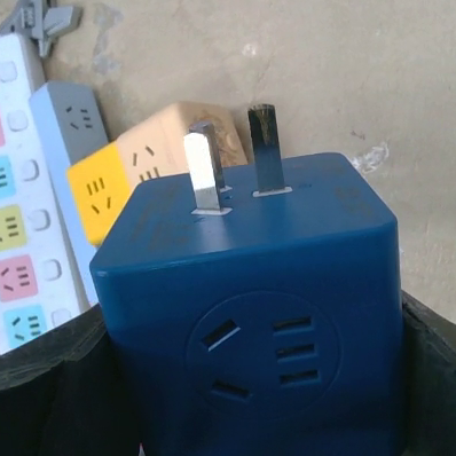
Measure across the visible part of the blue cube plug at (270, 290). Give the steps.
True size ≈ 5.7 cm
Opposite edges: (100, 301), (399, 283)
Size in pixels = √((399 − 100)² + (301 − 283)²) = 300 px
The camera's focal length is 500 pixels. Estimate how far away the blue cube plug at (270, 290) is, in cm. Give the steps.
Distance from the camera = focal length × true size ÷ size in pixels = 500 × 5.7 ÷ 300 = 9.5 cm
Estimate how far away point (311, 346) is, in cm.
9.8
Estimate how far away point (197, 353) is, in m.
0.096
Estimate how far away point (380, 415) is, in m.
0.105
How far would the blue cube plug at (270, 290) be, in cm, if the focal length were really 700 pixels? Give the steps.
Distance from the camera = focal length × true size ÷ size in pixels = 700 × 5.7 ÷ 300 = 13.3 cm
